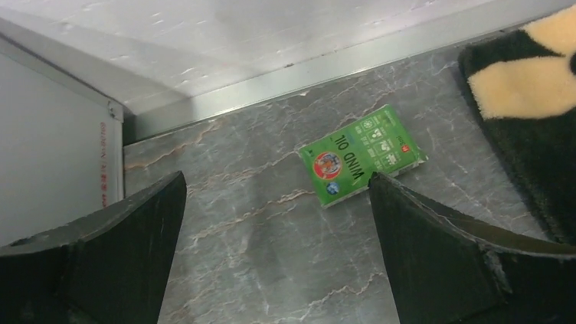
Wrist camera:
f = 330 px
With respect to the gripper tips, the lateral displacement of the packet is 49mm right.
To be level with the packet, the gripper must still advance 26mm.
